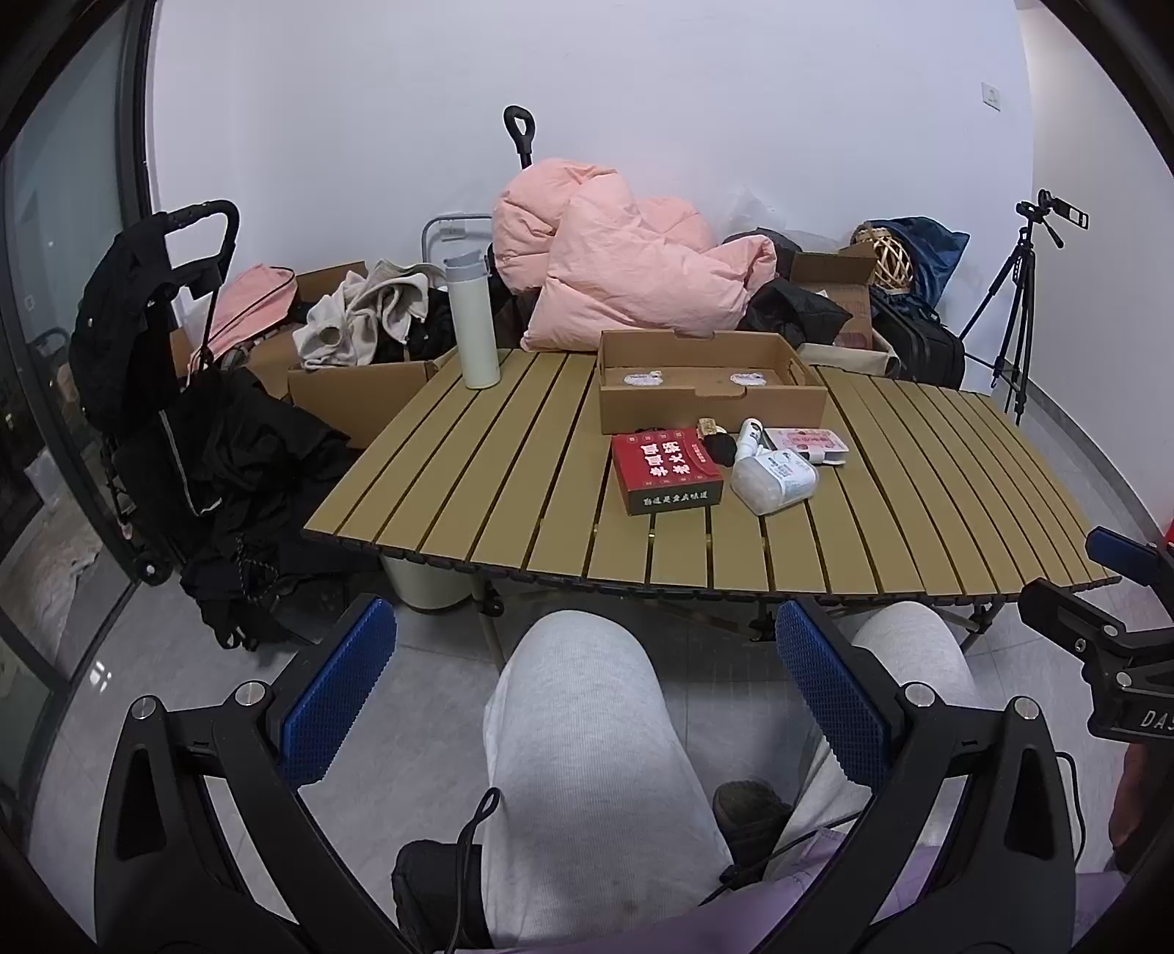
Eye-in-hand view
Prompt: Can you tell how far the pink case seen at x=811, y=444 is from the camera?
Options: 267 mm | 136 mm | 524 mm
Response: 524 mm

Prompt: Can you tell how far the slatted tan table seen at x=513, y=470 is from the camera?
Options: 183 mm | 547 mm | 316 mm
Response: 547 mm

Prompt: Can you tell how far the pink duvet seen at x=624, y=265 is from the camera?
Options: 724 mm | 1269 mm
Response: 724 mm

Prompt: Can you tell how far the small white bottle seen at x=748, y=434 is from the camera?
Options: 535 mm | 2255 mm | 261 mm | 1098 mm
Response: 535 mm

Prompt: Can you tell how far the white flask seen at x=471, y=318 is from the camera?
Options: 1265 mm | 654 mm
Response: 654 mm

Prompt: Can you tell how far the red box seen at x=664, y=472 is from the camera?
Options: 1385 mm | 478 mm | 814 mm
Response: 478 mm

